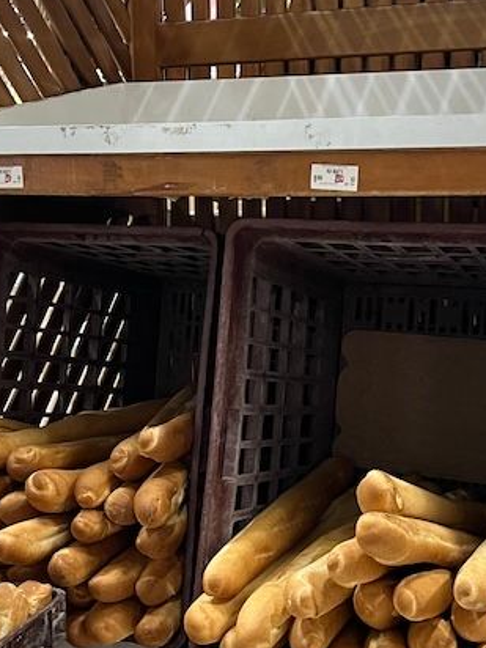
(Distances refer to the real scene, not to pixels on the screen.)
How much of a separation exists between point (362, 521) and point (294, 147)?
0.55m

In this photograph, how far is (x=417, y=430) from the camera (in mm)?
2321

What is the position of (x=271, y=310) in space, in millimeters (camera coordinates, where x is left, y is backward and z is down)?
(-49, -2071, -23)

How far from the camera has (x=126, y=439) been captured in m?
1.99

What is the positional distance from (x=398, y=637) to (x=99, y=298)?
1.14 metres

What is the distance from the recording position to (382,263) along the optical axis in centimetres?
216

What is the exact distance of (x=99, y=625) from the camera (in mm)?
1903

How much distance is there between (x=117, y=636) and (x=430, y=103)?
104cm

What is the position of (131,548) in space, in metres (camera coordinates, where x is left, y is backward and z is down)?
(0.19, -2.02, 0.39)

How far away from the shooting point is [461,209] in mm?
2440

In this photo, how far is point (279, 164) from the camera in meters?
1.76

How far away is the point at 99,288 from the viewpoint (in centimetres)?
252

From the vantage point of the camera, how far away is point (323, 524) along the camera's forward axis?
2.04 metres

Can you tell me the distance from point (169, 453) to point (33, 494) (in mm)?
230

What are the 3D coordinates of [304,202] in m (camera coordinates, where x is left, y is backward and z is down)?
(-0.13, -2.52, -0.26)

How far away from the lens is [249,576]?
179 cm

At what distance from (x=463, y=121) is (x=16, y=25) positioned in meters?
1.12

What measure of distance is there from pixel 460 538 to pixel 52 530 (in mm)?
664
